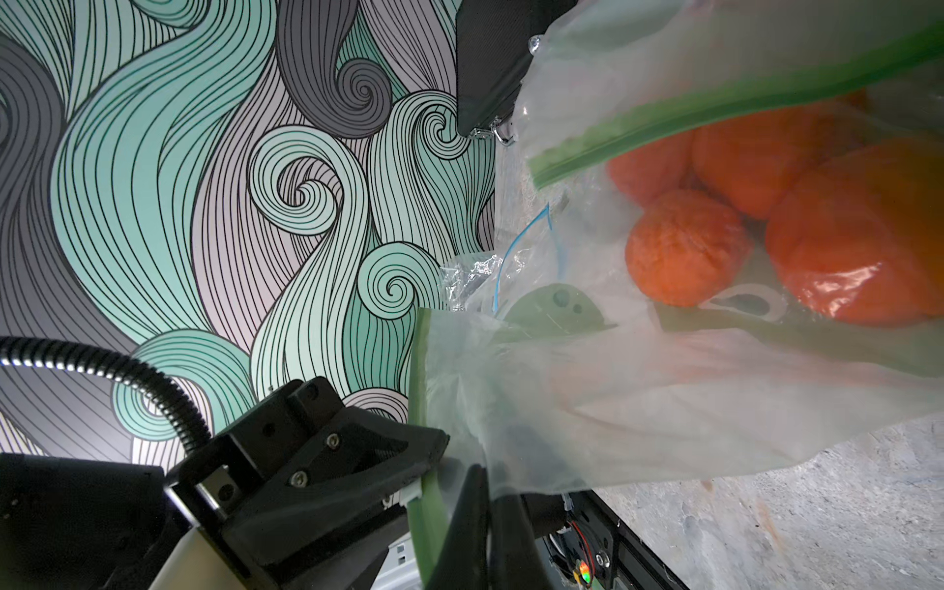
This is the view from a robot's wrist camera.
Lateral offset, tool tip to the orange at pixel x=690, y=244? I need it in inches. 4.7 in to the right
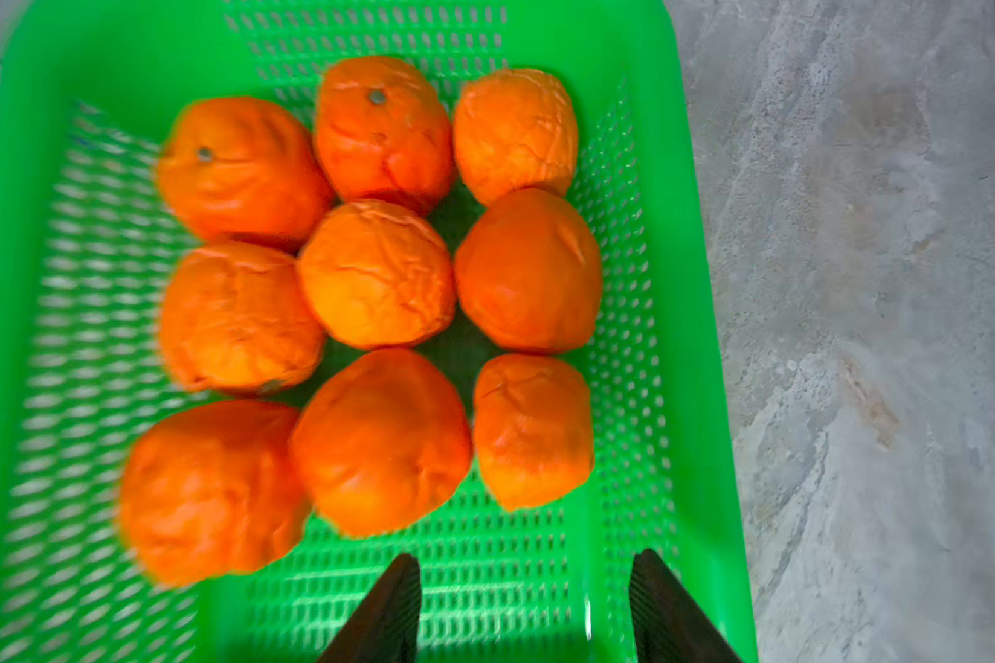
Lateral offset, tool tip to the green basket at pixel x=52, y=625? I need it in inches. 7.1 in to the left
